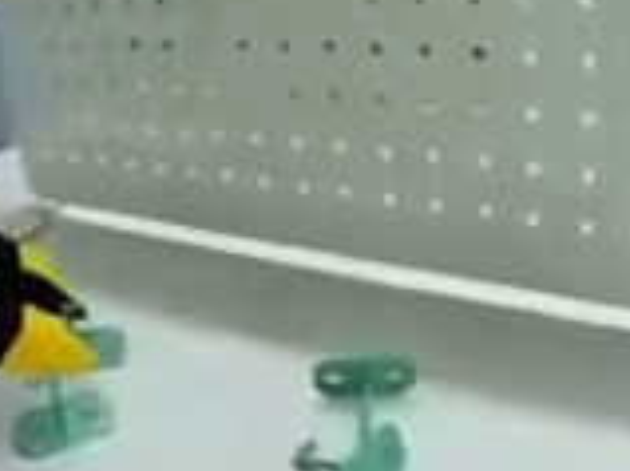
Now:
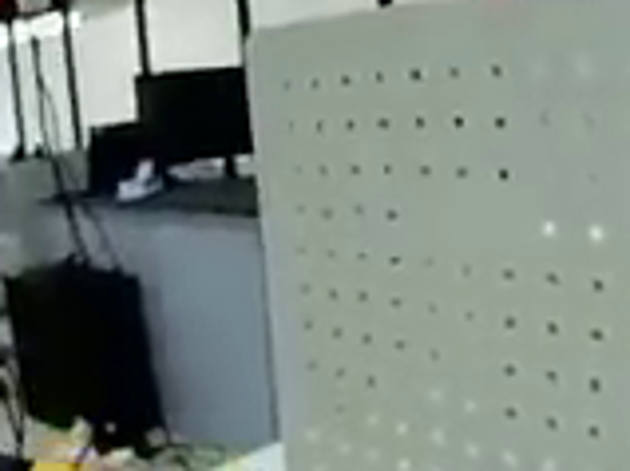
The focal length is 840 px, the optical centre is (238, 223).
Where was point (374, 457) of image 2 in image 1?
[87, 88]
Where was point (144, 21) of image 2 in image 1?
out of view
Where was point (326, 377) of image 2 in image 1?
[32, 19]
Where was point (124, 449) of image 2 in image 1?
out of view
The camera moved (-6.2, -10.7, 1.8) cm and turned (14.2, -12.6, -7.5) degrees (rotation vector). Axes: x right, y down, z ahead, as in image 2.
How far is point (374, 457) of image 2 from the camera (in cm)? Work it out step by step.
Match in image 1: (87, 88)
Lens distortion: too large to triangulate
Depth ~ 51.3 cm
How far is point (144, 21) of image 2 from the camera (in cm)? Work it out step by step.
Match in image 1: out of view, so can't triangulate
Depth ~ 512.6 cm
